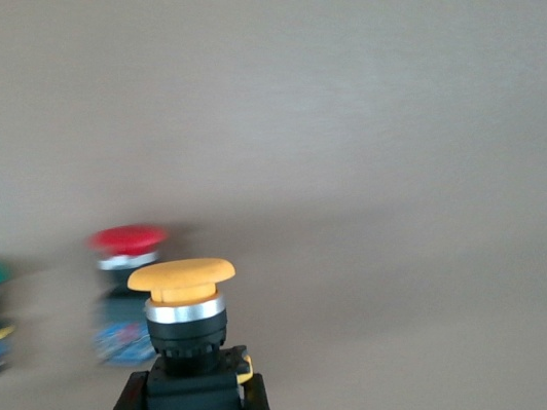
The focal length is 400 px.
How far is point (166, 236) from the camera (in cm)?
24.7
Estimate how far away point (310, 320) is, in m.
0.25
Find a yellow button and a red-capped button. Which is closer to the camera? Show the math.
Yellow button: pixel (186, 282), depth ≈ 14.4 cm
Red-capped button: pixel (136, 238), depth ≈ 23.1 cm
Depths: 14.4 < 23.1
Closer to the camera: yellow button
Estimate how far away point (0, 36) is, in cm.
22.8
